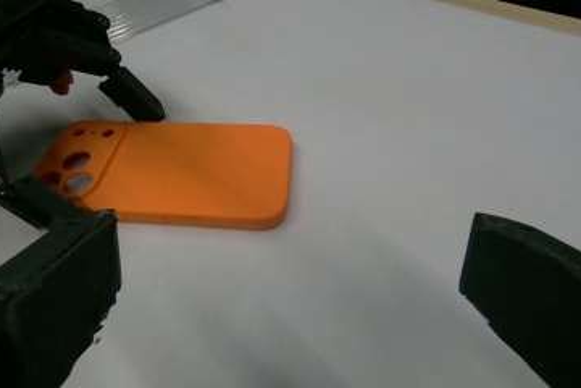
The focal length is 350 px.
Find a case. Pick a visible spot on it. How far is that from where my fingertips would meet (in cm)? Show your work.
Where the fingertips would meet: at (282, 214), depth ≈ 11.2 cm
Case: at (179, 173), depth ≈ 20.1 cm
Forward = object depth - fingertip depth = 20.1 - 11.2 = 8.9 cm
Right of the fingertips ≈ -5.2 cm
Down from the fingertips ≈ -1.8 cm
Total distance = √(forward² + right² + down²) = √(8.9² + (-5.2)² + (-1.8)²) = 10.5 cm
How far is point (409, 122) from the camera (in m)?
0.236
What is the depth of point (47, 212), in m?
0.170
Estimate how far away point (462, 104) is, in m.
0.246
